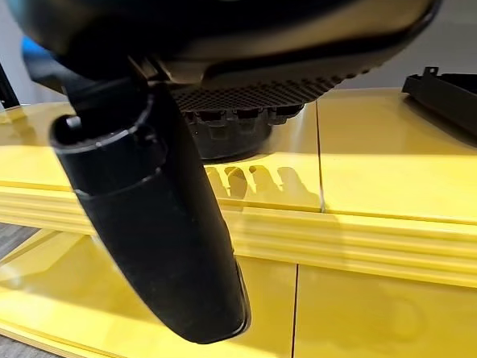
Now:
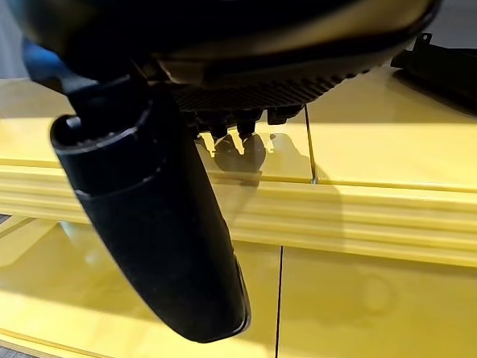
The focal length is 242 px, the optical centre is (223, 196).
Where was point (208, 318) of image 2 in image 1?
on the gripper
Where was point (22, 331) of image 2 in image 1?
[53, 333]
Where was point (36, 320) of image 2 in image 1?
[66, 323]
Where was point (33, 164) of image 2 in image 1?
hidden
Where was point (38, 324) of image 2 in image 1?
[67, 327]
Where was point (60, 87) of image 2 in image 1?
on the gripper
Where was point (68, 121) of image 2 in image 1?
on the gripper
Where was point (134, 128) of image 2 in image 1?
on the gripper
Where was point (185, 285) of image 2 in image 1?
on the gripper
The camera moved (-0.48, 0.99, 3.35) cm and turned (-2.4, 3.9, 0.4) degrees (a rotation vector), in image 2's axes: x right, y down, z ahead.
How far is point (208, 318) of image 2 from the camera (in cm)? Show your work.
Same point in image 1: it moves with the camera, so can't triangulate
Depth ~ 6.8 cm
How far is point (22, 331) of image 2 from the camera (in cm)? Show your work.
Same point in image 1: (53, 333)
Lens distortion: small
With the camera's turn undone = (53, 333) rotated by (2.4, -3.9, -0.4) degrees = (33, 328)
Parallax in x = 33 - 22 = 11 px
Pixels from centre = 33 - 223 = -190 px
Depth = (focal length * move right - pixels from centre * move ahead) / parallax = (242 * (-0.48) - (-190) * 3.35) / 11 = (-116.16 - (-636.5)) / 11 = 520.34 / 11 = 47.3 cm
